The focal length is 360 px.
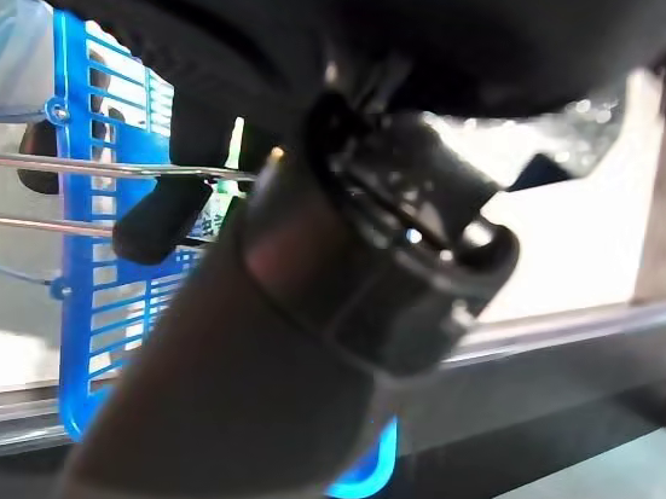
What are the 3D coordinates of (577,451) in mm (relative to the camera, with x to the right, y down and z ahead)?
(496, 410, 709)

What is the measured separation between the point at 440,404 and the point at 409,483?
5.46 inches

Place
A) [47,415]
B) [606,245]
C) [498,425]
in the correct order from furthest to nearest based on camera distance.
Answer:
1. [606,245]
2. [498,425]
3. [47,415]

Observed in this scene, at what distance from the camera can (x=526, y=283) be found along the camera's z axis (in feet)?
2.511

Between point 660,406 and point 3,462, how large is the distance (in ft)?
3.894

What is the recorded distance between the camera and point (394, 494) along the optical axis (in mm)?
552

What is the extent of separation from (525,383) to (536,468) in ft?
0.664

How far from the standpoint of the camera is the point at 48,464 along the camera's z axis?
373 mm

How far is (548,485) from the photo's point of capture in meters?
0.645

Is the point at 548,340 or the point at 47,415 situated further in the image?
the point at 548,340

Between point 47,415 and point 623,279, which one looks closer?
point 47,415

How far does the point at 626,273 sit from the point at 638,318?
0.788 ft

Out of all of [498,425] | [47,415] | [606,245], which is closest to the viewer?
[47,415]

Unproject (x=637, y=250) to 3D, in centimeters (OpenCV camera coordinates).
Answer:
(75.5, 0.3, 88.5)

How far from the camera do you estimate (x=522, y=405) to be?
62.2cm

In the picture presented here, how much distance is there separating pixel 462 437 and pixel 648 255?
2.326ft

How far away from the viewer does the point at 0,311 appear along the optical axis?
1.449 ft

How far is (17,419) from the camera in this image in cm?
36.4

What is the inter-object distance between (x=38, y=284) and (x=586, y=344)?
866 millimetres

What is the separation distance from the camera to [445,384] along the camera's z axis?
55.0 centimetres

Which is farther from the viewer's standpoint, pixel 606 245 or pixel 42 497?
pixel 606 245

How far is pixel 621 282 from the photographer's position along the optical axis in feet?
2.914

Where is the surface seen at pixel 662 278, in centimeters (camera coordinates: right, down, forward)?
(79.7, 7.0, 85.6)
